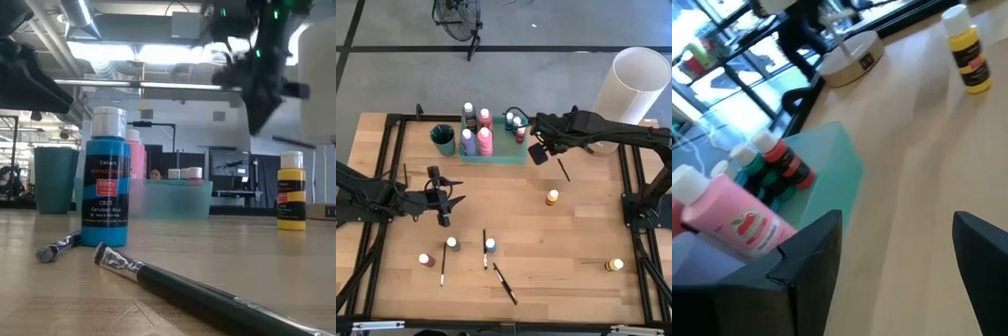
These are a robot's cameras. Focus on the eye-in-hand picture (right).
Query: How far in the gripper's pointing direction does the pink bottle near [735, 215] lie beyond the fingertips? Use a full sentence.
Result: In the gripper's forward direction, the gap from the tips to the pink bottle near [735, 215] measures 130 mm.
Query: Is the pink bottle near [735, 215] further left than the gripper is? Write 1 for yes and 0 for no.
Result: 1
